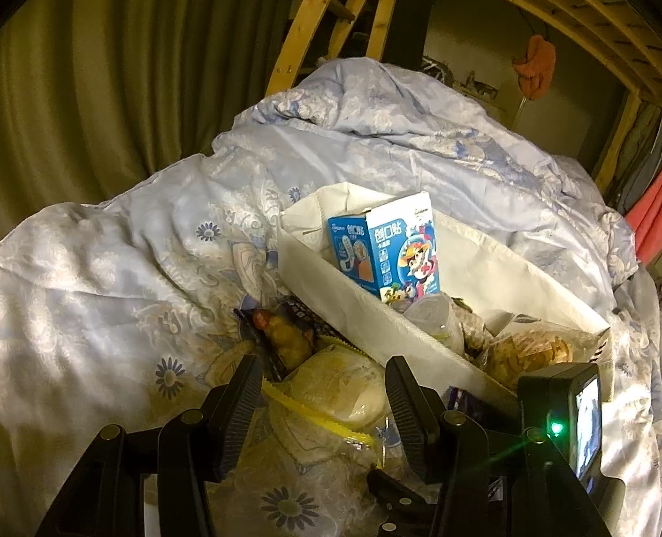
Is the spot at pixel (542, 315) more than 0.38 m from where the picture was taken?

no

Is the spot at pixel (341, 487) more than 0.2 m from where the picture was taken?

no

Is the spot at pixel (230, 112) more than 0.6 m from where the picture was taken?

yes

Is the spot at pixel (334, 317) more than 0.1 m from where the picture was taken?

yes

Is the spot at pixel (265, 53) more than 0.7 m from where the picture was taken?

yes

Is the spot at pixel (150, 441) more than 0.05 m from where the picture was taken?

yes

Please report the distance between the lens and the spot at pixel (398, 270). (in m)

It's 0.248 m away.

What is the distance between the spot at pixel (341, 487) and the spot at pixel (150, 441), measured point to point? (in m)

Somewhere around 0.112 m.

